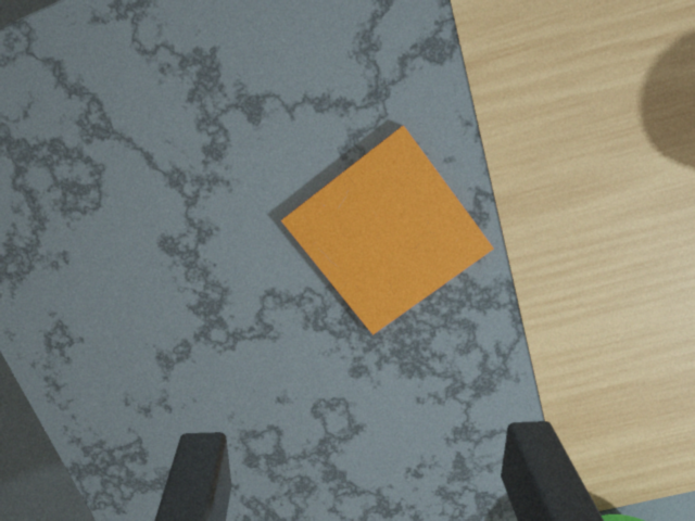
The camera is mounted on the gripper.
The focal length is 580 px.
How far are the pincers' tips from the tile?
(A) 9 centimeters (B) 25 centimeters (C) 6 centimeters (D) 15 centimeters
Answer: B
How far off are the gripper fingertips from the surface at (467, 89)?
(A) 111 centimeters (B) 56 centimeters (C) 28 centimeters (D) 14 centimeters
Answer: C
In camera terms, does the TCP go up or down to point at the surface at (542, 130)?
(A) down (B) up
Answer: B
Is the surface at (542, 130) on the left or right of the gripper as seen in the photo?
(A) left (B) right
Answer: B
